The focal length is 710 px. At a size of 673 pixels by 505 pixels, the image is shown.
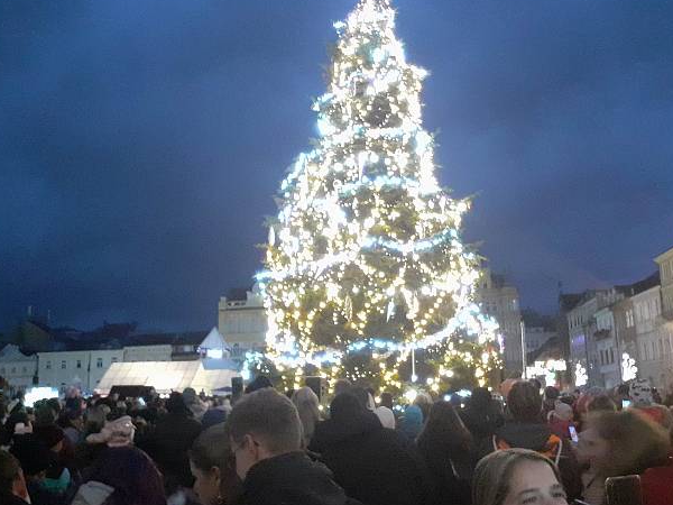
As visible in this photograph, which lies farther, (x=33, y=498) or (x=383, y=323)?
(x=383, y=323)

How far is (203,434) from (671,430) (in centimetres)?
371

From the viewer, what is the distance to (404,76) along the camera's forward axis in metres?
24.9

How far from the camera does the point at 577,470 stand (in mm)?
5154

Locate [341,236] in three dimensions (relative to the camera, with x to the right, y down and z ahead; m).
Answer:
(0.17, -0.52, 22.85)

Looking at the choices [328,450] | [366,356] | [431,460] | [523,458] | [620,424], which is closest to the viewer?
[523,458]

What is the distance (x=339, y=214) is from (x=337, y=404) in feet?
62.9

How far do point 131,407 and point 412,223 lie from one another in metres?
12.6

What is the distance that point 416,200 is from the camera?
23486mm

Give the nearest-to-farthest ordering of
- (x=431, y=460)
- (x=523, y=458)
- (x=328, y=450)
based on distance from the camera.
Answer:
(x=523, y=458) < (x=328, y=450) < (x=431, y=460)

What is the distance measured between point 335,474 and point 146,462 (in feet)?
5.24

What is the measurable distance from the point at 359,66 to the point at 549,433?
20982mm

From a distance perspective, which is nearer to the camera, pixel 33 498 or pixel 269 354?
pixel 33 498

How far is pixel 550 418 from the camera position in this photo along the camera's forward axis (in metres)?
8.24

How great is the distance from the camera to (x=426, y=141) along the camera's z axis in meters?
24.6

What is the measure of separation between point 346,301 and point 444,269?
11.8 ft

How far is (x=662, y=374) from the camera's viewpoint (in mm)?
60617

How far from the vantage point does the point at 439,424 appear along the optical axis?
5868mm

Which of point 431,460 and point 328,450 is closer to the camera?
point 328,450

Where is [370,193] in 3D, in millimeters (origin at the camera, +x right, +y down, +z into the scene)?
(1142, -1954, 23500)

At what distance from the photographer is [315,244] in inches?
950

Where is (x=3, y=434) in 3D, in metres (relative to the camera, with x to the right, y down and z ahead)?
(-4.40, 2.42, 9.50)

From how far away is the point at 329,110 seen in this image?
82.8 feet
